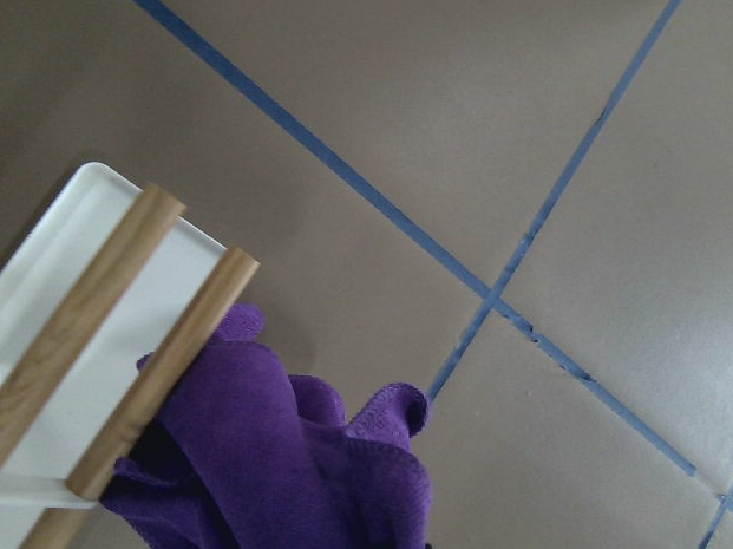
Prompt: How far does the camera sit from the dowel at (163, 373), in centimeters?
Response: 22.6 centimeters.

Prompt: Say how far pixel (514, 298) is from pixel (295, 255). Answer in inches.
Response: 7.2 inches.

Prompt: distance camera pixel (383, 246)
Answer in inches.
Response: 15.1 inches.

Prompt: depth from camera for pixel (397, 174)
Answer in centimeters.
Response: 38.2 centimeters.

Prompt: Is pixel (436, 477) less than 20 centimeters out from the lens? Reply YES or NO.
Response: NO.

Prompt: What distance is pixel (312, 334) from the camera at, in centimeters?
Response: 37.0 centimeters.

